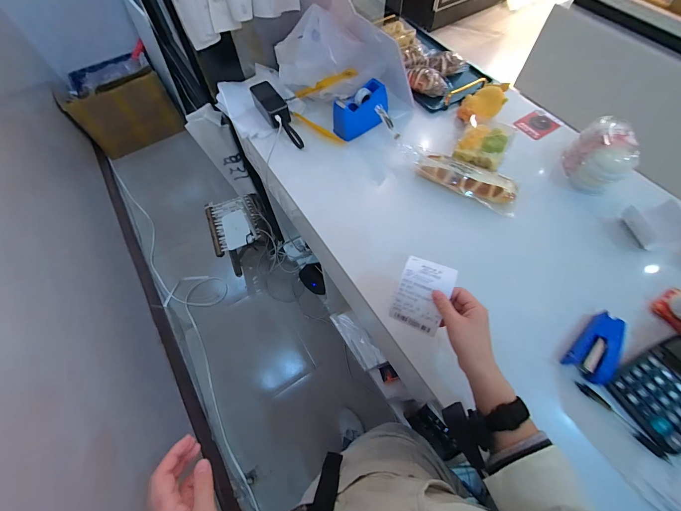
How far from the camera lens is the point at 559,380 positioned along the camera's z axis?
46.6 cm

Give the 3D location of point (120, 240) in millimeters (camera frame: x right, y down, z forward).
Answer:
(-1044, -70, 1410)

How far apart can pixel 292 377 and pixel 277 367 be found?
8.2 centimetres

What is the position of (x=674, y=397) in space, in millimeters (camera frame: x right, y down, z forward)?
(489, 208, 434)

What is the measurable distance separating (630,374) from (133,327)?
1382 mm

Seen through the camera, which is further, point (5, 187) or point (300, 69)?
point (5, 187)

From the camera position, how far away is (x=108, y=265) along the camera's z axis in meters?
1.202

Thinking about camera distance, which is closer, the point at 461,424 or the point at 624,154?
the point at 461,424

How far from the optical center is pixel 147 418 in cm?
88.7

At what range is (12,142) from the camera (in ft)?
3.613

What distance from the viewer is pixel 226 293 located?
1.508 metres

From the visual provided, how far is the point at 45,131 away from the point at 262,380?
147.3 centimetres

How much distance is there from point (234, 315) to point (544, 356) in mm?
1304

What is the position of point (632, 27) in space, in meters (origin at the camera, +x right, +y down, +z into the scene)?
(1.394, -1.090, 1.417)

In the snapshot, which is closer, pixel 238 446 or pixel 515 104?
pixel 515 104

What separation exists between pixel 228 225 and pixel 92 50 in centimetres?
161.7

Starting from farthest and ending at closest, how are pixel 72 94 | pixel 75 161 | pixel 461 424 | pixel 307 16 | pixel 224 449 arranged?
1. pixel 72 94
2. pixel 75 161
3. pixel 224 449
4. pixel 307 16
5. pixel 461 424

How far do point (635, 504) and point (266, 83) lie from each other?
3.406 ft

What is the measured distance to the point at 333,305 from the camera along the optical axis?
1.300 metres

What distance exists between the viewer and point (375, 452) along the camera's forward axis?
1.836 feet

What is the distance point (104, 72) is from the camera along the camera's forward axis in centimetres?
188.9

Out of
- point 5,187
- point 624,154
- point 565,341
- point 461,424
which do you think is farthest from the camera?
point 5,187

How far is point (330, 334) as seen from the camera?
1354mm
